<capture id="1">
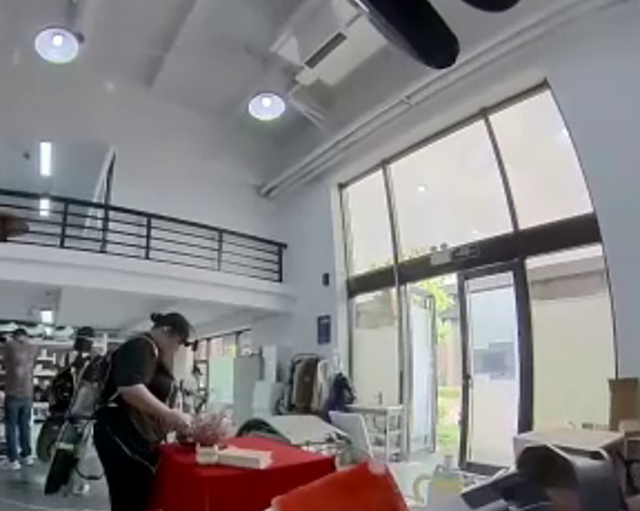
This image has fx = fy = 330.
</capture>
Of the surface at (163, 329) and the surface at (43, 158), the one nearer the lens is the surface at (163, 329).
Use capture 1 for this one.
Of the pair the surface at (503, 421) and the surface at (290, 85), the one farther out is the surface at (290, 85).
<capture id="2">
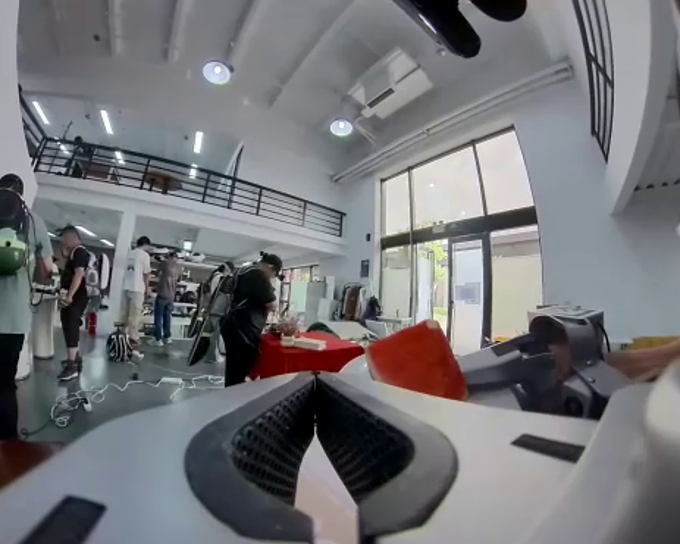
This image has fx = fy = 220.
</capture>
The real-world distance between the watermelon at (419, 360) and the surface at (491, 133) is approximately 5.5 metres.
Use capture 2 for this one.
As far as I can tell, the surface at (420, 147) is 4.6 metres from the camera.
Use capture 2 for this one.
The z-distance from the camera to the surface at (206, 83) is 3.9 metres.
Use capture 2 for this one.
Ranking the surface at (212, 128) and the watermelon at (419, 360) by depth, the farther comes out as the surface at (212, 128).
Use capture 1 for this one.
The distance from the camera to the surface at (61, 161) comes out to 5.3 metres.
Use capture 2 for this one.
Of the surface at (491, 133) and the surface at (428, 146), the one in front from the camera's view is the surface at (491, 133).
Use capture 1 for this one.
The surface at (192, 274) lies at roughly 4.7 metres from the camera.
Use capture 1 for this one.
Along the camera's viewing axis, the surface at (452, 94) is 4.8 metres out.
